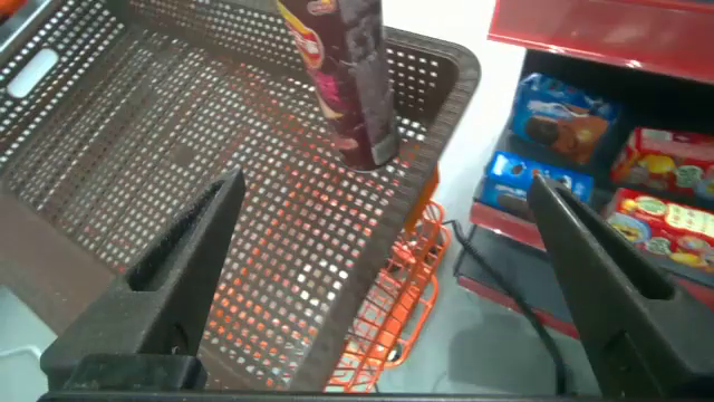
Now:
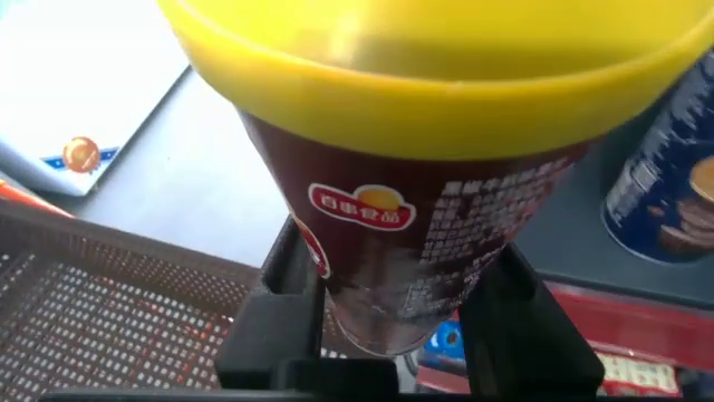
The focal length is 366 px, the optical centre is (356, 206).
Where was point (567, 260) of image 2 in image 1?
out of view
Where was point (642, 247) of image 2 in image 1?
out of view
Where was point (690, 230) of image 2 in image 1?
out of view
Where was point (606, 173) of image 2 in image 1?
out of view
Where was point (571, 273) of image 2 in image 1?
out of view
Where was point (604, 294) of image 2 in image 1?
out of view
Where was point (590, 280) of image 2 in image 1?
out of view
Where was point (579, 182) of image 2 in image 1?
out of view
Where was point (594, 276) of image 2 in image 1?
out of view
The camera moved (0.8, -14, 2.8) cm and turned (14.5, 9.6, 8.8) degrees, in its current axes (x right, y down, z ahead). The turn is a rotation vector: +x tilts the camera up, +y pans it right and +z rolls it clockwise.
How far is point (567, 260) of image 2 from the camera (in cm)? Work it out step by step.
In image 1: out of view, so can't triangulate
Depth ≈ 24.5 cm
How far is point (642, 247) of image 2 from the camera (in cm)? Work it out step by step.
In image 1: out of view, so can't triangulate
Depth ≈ 23.1 cm
